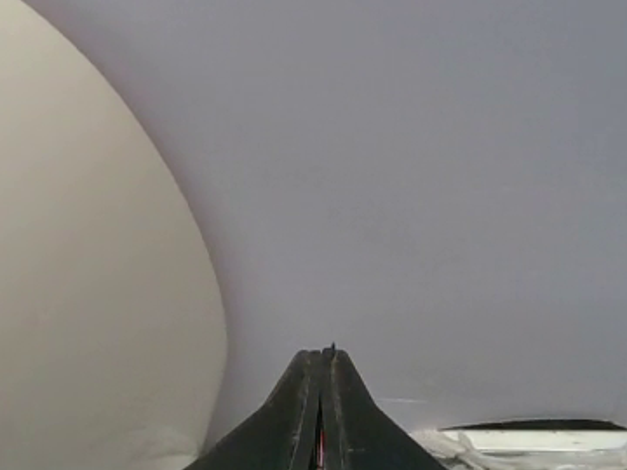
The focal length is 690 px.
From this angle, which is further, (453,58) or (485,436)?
(485,436)

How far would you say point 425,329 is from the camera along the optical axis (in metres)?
0.25

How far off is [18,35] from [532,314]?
0.18 m

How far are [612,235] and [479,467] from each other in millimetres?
122

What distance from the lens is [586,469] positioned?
0.26 m

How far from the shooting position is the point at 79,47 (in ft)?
0.59

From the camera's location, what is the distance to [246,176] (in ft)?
0.68

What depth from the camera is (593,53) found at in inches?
6.38

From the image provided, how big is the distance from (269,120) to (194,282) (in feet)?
0.25

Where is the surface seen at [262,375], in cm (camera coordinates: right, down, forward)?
(-2.1, 5.8, 28.0)

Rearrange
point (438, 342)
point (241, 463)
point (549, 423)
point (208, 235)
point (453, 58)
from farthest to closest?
point (549, 423) > point (438, 342) > point (208, 235) > point (453, 58) > point (241, 463)

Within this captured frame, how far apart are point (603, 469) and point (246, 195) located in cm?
17.8

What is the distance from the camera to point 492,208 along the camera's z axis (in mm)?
202

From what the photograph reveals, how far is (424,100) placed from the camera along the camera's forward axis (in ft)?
0.58

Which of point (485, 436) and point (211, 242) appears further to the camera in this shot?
point (485, 436)

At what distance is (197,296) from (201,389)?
1.97 inches

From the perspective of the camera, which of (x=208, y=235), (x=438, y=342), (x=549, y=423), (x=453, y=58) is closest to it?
(x=453, y=58)

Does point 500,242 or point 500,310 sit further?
point 500,310

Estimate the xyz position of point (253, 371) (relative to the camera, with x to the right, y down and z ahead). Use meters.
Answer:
(-0.025, 0.056, 0.279)

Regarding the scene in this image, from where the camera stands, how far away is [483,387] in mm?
269

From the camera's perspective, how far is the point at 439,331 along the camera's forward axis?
0.25 m

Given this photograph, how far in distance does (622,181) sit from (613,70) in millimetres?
36

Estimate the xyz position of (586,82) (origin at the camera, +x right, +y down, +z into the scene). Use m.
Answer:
(0.066, -0.037, 0.167)
